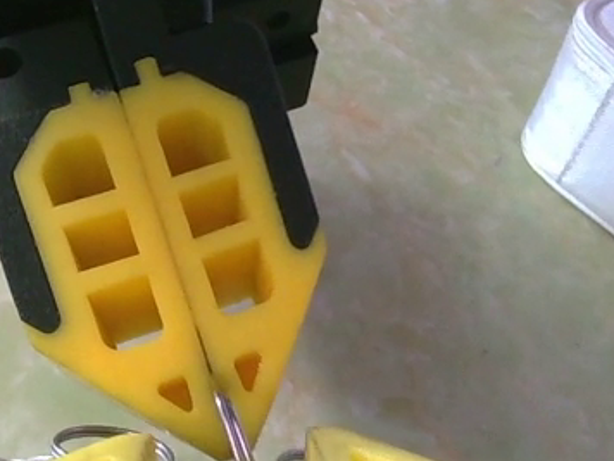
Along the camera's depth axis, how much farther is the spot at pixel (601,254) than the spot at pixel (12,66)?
0.281 m
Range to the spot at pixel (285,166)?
0.112 m
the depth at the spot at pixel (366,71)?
0.473 m
